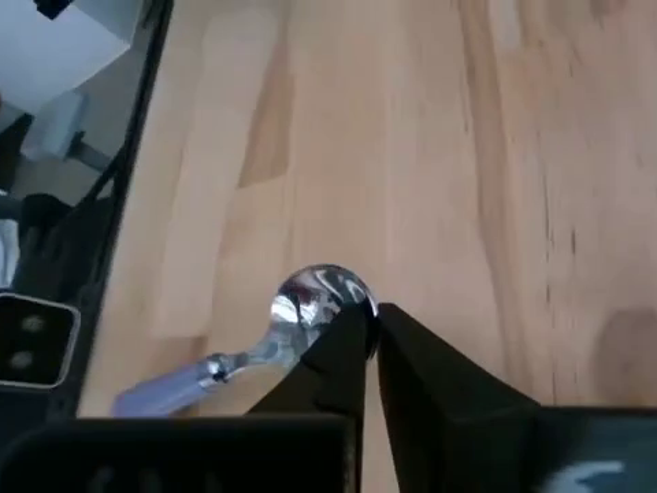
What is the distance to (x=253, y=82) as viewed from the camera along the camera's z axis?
0.24m

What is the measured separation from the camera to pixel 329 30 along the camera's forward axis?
21.5cm

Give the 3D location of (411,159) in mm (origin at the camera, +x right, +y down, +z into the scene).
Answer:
(30, -32, 162)

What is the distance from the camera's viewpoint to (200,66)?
0.28m

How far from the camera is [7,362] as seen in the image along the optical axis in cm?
21.4

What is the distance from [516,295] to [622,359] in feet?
0.10

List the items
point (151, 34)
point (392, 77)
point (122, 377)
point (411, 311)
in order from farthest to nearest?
point (151, 34) → point (122, 377) → point (392, 77) → point (411, 311)

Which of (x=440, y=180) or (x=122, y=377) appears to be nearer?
(x=440, y=180)

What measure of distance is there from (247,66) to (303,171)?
0.09 metres

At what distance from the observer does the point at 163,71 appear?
1.011 ft

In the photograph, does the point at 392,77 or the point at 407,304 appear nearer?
the point at 407,304

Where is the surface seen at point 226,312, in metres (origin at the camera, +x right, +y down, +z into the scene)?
(-0.044, 0.028, 0.191)

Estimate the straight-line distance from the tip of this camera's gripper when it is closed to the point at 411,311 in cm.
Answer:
3.6

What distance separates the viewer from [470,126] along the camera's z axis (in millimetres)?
152

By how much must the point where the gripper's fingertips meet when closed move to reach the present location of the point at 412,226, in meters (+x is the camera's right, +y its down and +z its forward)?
(0.018, -0.025, 0.043)

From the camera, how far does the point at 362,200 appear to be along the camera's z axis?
0.17 m

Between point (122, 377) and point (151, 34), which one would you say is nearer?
point (122, 377)

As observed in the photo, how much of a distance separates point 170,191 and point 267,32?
0.341ft

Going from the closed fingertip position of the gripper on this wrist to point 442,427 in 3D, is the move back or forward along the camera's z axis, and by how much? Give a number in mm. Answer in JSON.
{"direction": "back", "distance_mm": 51}

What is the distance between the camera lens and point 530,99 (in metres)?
0.14

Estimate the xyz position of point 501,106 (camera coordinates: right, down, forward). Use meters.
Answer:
(0.058, -0.047, 0.148)

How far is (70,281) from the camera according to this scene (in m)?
0.28

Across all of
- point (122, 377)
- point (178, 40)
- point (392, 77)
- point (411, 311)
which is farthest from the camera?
point (178, 40)

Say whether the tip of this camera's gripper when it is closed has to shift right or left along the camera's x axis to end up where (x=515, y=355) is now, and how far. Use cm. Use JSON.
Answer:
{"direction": "right", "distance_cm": 4.0}

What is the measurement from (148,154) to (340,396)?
262mm

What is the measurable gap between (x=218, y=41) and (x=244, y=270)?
164 mm

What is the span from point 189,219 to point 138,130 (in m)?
0.11
